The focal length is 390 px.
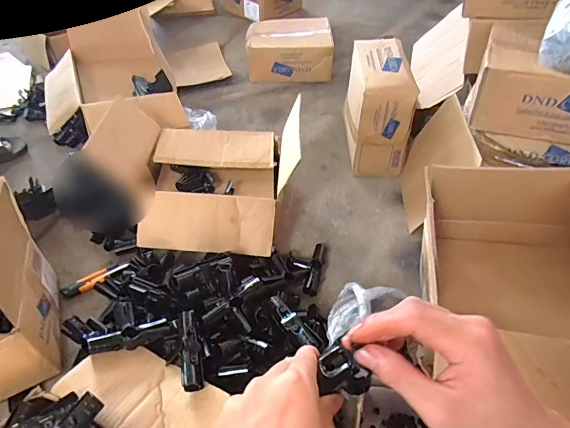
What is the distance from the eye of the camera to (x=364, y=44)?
118.7 cm

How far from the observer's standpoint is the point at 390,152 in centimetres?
108.6

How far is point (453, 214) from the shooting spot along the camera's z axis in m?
0.816

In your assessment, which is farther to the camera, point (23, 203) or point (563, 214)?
point (23, 203)

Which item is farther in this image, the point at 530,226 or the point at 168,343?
the point at 530,226

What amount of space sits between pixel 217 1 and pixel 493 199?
182.7 centimetres

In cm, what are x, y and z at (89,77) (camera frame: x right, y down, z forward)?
(-65.3, -45.7, 130.1)

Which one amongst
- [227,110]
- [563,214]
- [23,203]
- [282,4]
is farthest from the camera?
[282,4]

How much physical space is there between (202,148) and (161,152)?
0.110m

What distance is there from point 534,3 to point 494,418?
1.052 metres

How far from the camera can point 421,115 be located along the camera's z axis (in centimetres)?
127.3

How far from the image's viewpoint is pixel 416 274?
922mm

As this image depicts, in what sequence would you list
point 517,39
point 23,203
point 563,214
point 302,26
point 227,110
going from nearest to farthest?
point 563,214 → point 517,39 → point 23,203 → point 227,110 → point 302,26

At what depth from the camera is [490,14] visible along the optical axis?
1.016m

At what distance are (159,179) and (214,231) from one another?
250mm

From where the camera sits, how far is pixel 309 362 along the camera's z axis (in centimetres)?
28.8

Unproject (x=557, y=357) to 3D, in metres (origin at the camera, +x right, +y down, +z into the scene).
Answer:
(0.415, 0.217, 0.591)

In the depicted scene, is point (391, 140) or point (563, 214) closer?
point (563, 214)

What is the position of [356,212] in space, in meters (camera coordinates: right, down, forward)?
(0.198, -0.003, 1.078)

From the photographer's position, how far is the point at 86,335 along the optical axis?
2.449 ft

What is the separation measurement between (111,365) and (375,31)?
6.409 feet

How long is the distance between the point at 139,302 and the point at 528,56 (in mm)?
947

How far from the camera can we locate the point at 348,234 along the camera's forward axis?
1.024 metres
